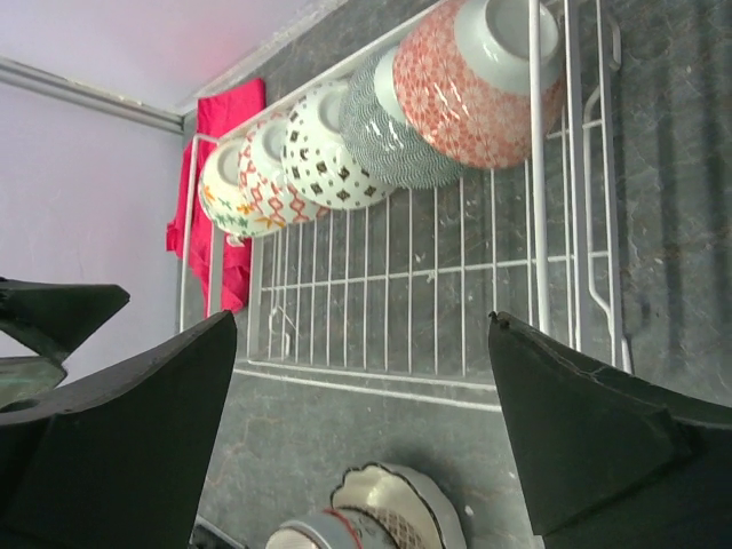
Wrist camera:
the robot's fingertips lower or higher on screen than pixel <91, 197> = lower
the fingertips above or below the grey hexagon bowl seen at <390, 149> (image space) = below
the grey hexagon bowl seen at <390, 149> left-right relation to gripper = right
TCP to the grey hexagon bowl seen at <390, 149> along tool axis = 180mm
